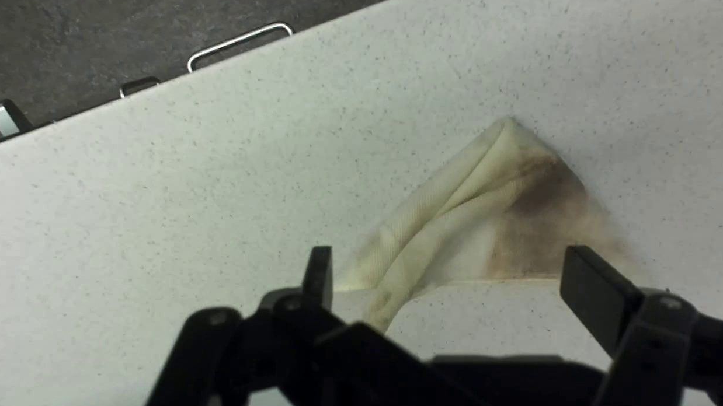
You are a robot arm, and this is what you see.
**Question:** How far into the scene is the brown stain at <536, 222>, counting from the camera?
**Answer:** 0.336 metres

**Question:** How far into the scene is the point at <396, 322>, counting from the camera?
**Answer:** 0.393 metres

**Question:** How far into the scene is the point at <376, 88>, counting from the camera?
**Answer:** 0.303 metres

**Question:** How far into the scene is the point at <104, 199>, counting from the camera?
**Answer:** 0.336 metres

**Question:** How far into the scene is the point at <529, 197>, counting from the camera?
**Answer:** 0.319 metres

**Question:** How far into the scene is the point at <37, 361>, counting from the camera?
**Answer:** 0.399 metres

